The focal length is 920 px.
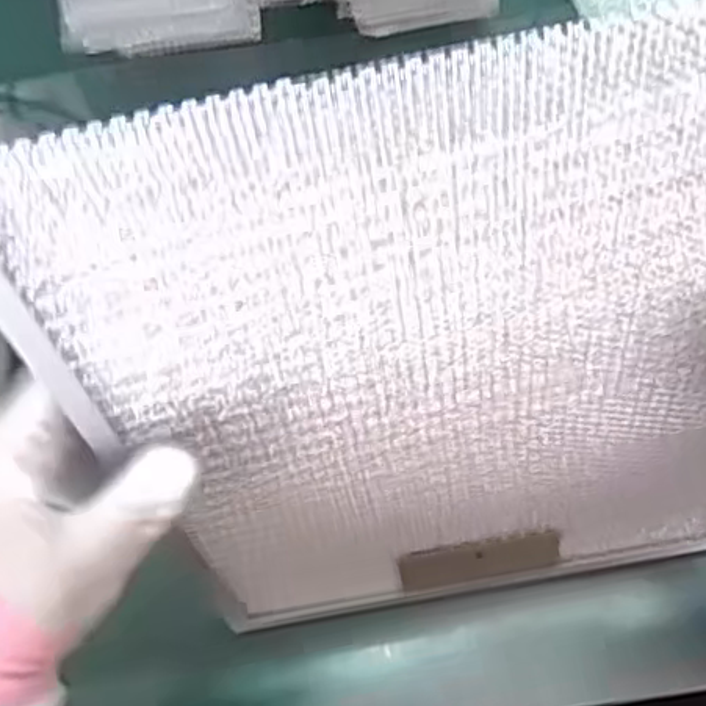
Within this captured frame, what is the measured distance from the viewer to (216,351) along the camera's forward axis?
1.022ft

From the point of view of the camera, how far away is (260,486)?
385mm

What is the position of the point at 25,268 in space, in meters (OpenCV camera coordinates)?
(-0.092, -0.023, 0.267)

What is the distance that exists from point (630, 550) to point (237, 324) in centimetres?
29.5

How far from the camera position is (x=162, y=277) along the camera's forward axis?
282mm

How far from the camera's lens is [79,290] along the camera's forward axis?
0.279 m

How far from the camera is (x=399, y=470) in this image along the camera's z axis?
15.34 inches

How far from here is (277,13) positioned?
714 mm

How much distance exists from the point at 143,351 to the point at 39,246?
0.053 meters

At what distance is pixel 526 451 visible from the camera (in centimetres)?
39.2

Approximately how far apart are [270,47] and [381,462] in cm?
43.6

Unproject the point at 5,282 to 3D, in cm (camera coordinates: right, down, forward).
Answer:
(-9.7, -1.9, 26.5)

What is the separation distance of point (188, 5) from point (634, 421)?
1.242ft

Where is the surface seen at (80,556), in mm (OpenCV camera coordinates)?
(-92, 70, 311)

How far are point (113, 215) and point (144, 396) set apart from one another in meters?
0.079

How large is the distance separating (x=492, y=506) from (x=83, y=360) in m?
0.215

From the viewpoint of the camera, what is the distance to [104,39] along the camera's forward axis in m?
0.600

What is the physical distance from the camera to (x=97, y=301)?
28.4 cm
